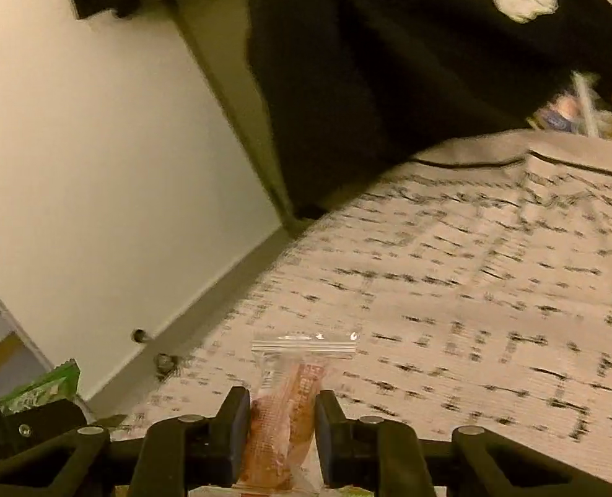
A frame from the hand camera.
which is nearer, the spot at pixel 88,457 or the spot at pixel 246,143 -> the spot at pixel 88,457
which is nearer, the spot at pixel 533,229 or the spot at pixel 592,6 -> the spot at pixel 533,229
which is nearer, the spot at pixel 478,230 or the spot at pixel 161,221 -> the spot at pixel 478,230
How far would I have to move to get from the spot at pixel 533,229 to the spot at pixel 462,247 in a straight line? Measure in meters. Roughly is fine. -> around 0.06 m
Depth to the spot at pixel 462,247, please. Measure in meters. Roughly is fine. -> around 0.37 m
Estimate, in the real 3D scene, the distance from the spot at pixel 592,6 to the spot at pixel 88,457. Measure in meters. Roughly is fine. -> around 0.64 m
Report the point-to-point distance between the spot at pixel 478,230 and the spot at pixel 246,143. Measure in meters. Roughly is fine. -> around 1.22 m
